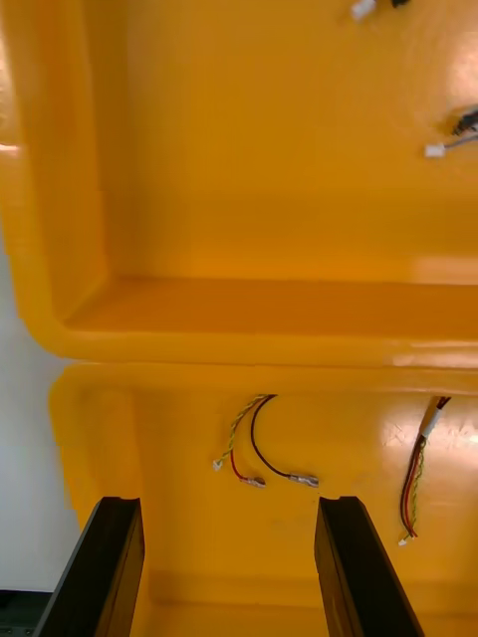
how about the surface at (267, 616), is it farther than 81 centimetres from the camera
Return a boolean.
False
I need to know: is the surface at (68, 539) nearer the camera than the surface at (233, 161) is? Return a boolean.
False
Which has more distance from the camera: the surface at (277, 306) or the surface at (41, 380)?
The surface at (41, 380)
